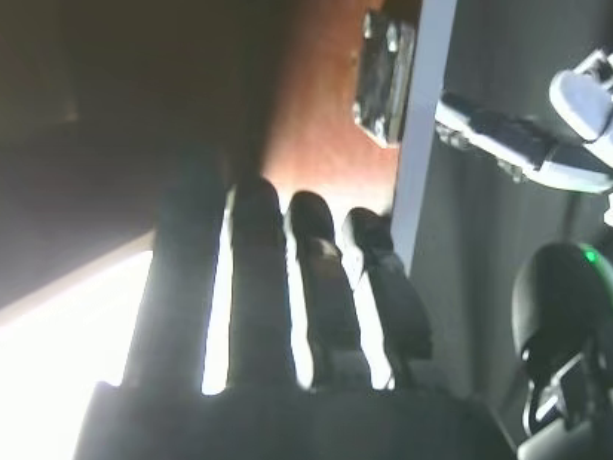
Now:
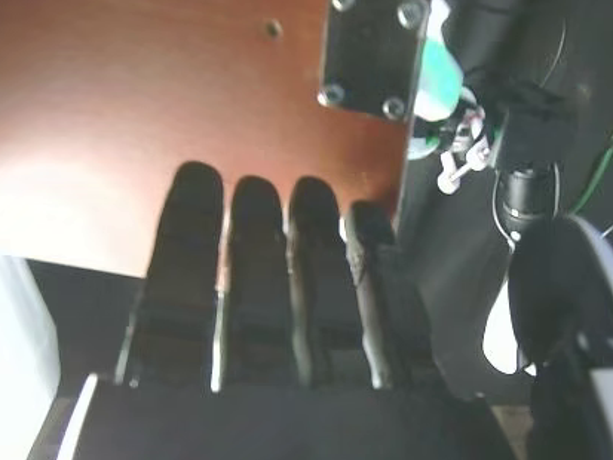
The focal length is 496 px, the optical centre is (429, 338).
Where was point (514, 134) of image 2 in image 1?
out of view
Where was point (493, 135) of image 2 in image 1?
out of view
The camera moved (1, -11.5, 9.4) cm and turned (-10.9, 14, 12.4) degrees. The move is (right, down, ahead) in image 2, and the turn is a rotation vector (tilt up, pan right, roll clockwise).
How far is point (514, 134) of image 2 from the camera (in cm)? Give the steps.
In image 1: out of view, so can't triangulate
Estimated depth ~ 35.2 cm
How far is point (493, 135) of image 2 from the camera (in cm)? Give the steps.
In image 1: out of view, so can't triangulate
Estimated depth ~ 35.4 cm
